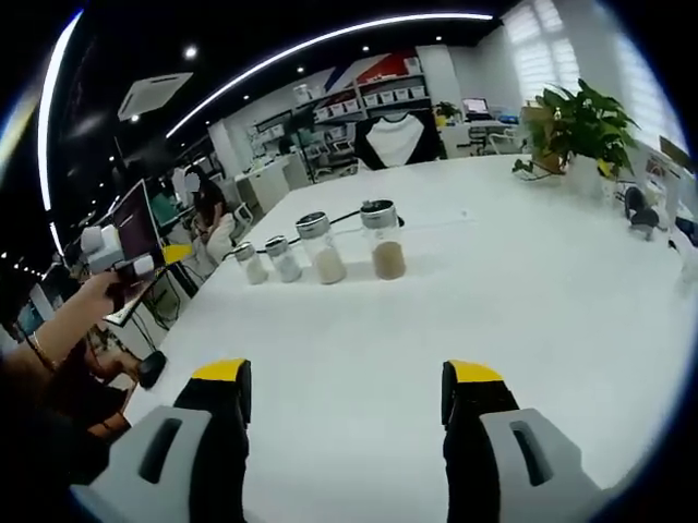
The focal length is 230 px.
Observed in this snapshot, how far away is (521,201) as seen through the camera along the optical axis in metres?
0.458

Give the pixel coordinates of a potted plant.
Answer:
(577,131)

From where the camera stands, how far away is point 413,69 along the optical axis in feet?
10.622

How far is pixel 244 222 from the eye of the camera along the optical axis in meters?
2.109

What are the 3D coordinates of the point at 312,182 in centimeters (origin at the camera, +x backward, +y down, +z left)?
(-415.0, -148.6, 64.6)

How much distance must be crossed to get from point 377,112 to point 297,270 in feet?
15.438

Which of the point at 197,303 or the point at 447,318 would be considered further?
the point at 197,303

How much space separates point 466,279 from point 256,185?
3399mm

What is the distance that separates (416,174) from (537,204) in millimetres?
485

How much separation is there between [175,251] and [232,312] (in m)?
0.202

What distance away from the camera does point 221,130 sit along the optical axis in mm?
4555

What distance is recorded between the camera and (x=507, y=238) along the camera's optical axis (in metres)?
0.367

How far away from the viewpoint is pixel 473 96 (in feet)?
10.456

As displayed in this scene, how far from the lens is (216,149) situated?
4793 mm

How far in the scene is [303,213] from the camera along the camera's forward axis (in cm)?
79.0

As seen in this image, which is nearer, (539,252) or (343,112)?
(539,252)

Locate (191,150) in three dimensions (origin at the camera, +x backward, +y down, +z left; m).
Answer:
(-4.773, -3.063, 4.318)

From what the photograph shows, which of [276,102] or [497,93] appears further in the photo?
[276,102]
